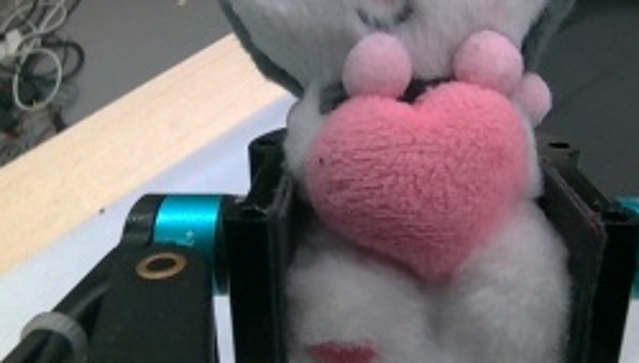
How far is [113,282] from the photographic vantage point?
0.232ft

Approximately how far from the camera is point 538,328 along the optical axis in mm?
72

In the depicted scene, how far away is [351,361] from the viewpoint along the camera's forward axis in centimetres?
8.0

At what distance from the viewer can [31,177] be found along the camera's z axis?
37.3cm

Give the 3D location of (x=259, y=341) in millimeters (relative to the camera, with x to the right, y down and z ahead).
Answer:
(-8, 22, 80)

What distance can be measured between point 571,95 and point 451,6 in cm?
28.9

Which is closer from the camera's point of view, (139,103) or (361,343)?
(361,343)

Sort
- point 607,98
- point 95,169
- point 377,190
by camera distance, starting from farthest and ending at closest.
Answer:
point 95,169 > point 607,98 > point 377,190

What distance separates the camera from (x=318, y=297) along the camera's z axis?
0.079 meters

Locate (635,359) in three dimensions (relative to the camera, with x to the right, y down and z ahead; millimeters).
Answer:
(147, 83, 253)

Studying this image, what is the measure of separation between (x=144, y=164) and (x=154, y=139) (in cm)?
1.9

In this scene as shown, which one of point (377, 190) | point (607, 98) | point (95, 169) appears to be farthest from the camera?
point (95, 169)

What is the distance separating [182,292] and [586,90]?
12.33 inches

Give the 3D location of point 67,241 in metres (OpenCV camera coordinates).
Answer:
(-0.141, 0.033, 0.325)

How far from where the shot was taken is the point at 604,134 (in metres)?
0.305

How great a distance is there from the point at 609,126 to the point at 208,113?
250 mm

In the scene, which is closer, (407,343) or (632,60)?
(407,343)

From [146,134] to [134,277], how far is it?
12.56 inches

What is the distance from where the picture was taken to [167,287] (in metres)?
0.069

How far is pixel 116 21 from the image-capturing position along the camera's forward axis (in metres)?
1.328

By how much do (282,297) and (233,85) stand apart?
0.316m

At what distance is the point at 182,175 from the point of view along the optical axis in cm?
33.4

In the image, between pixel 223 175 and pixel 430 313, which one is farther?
pixel 223 175
